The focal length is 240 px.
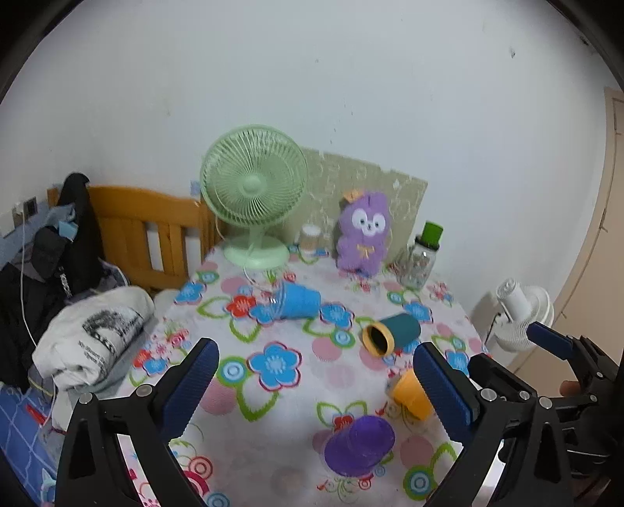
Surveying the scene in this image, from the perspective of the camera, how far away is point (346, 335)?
0.434 meters

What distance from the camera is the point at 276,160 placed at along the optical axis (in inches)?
16.18

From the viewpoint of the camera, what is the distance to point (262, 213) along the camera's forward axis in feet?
1.527

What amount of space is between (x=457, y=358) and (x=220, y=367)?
18.01 inches

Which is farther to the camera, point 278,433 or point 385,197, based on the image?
point 385,197

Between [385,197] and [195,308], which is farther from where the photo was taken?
[385,197]

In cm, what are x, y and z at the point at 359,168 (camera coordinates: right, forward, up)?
(12.5, 60.6, 28.4)

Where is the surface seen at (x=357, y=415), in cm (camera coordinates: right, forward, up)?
(6.2, 29.7, -20.4)

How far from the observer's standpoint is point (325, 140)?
22.31 inches

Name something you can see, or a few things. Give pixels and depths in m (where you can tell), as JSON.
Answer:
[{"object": "orange cup", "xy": [410, 394], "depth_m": 0.293}, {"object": "blue cup", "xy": [296, 300], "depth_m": 0.415}, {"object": "purple plush toy", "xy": [363, 234], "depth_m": 0.602}, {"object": "green-capped glass bottle", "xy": [421, 257]}, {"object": "purple cup", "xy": [359, 445], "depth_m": 0.189}, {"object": "green desk fan", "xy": [254, 195], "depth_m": 0.431}]

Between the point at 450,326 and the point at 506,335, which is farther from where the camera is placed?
the point at 506,335

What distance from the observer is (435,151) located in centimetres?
56.4

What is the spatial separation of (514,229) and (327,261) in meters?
0.746

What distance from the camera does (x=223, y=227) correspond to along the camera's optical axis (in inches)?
26.30

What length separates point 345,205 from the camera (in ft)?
2.166

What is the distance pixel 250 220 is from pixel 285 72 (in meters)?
0.416

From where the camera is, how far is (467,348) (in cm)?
45.1

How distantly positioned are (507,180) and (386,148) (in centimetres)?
47.5
